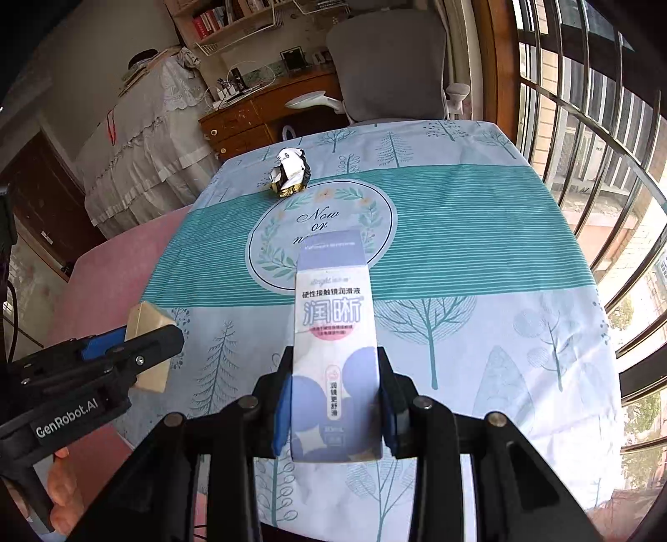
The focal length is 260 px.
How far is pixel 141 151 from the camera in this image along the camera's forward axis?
104.5 cm

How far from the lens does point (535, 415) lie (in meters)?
0.14

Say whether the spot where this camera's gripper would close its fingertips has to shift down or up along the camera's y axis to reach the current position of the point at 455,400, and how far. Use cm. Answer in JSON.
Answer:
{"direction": "down", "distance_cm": 5.2}

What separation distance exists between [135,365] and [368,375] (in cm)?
11.4

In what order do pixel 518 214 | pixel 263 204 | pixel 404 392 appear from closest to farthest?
pixel 404 392 < pixel 518 214 < pixel 263 204

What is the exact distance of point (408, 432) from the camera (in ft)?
0.22

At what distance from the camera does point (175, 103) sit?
3.027 feet

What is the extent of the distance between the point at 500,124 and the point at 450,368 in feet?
3.20

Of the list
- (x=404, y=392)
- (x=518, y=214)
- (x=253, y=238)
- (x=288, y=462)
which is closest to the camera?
(x=404, y=392)

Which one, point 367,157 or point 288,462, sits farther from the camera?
point 367,157

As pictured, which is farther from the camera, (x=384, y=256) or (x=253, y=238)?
(x=253, y=238)

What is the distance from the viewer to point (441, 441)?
56 millimetres

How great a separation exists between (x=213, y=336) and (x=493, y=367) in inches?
11.30

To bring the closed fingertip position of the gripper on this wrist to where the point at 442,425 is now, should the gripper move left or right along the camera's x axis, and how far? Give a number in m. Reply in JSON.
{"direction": "right", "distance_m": 0.030}

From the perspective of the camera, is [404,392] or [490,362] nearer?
[404,392]

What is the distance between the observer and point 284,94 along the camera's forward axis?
35.21 inches

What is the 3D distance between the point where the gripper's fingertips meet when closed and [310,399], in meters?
0.04

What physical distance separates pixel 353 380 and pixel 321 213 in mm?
275

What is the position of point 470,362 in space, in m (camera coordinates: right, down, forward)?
(0.112, 0.062, 0.182)

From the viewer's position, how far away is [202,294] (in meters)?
0.31

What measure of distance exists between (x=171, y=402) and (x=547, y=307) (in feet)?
1.36

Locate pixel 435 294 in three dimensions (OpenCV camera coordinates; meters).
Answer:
(0.094, 0.007, 0.226)

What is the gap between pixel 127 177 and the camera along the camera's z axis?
115.2cm

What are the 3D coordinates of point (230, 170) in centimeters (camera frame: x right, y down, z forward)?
(-24.6, -27.7, 52.3)

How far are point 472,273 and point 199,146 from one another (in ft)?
4.95

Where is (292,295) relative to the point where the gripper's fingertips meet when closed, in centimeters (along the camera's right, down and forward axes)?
(-4.6, -2.8, 14.0)

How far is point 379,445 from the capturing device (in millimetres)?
79
